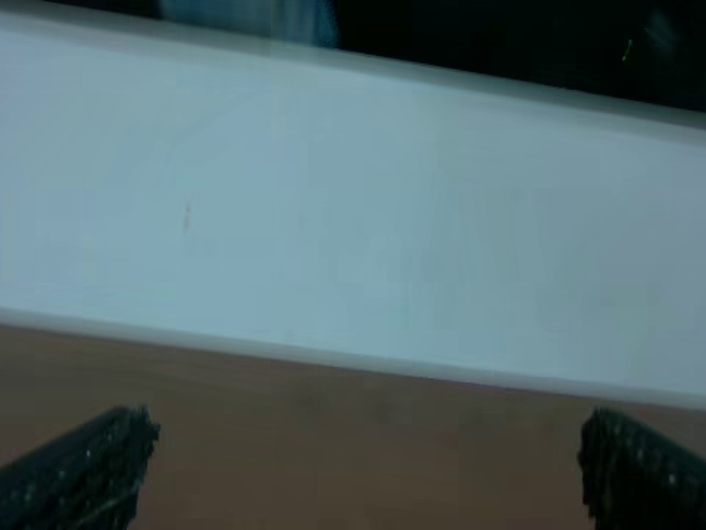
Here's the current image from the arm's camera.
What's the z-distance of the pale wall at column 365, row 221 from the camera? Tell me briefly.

Around 0.598 meters.

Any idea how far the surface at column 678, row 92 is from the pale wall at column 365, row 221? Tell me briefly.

Approximately 0.451 meters.

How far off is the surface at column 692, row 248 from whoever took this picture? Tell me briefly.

Roughly 0.609 meters from the viewpoint.

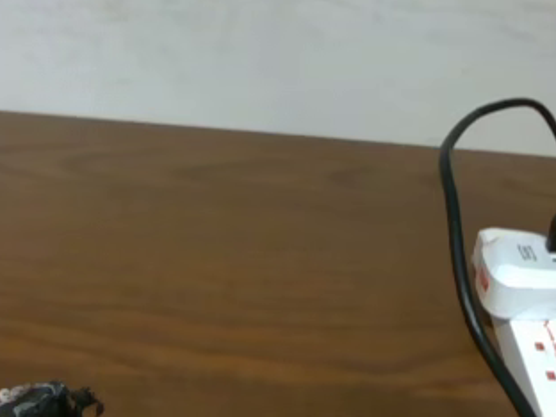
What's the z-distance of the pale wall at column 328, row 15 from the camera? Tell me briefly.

Around 0.564 meters.

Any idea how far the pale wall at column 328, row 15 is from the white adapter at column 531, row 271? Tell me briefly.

Approximately 0.343 meters.

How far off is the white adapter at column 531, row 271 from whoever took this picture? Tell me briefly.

Roughly 0.324 meters from the viewpoint.

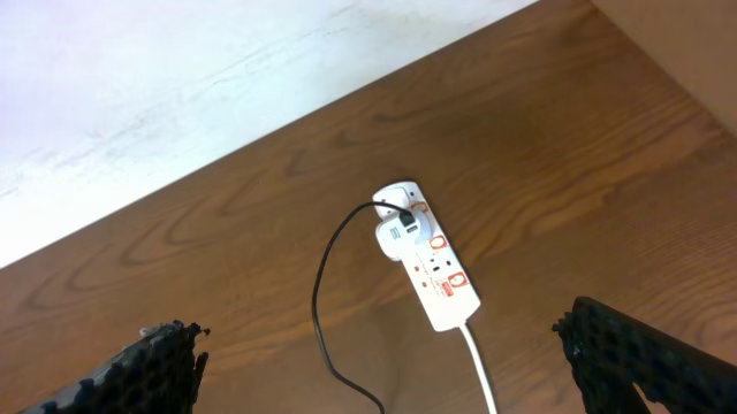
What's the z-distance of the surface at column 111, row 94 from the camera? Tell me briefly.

Around 0.494 meters.

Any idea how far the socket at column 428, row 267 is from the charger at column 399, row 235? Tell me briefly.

Approximately 0.059 meters.

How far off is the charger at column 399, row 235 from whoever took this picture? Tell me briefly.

Roughly 0.478 meters from the viewpoint.

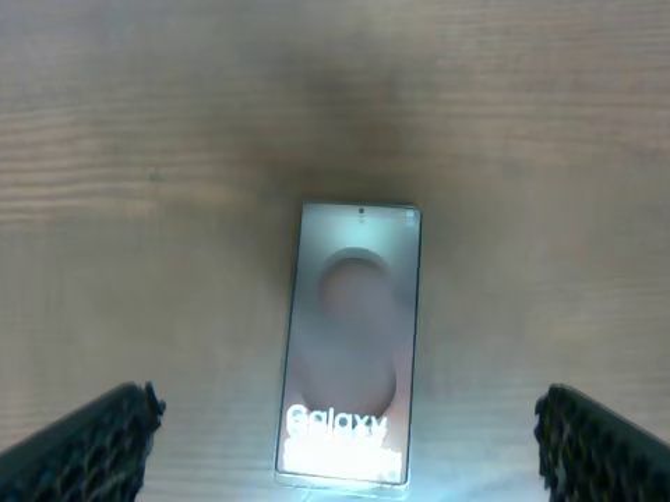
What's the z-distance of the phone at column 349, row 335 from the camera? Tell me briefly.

Around 0.268 meters.

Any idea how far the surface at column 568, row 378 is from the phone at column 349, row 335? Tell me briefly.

Approximately 0.133 meters.

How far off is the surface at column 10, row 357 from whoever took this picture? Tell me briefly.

Roughly 0.286 meters from the viewpoint.

